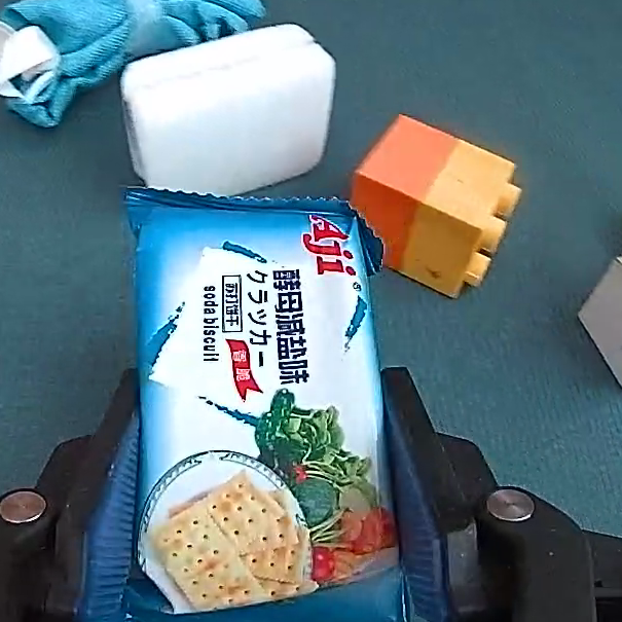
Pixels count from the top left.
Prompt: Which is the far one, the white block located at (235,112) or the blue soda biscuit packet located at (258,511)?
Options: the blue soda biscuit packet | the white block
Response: the white block

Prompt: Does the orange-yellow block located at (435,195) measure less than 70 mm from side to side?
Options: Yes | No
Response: Yes

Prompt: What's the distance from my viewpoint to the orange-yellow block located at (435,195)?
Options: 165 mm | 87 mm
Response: 165 mm

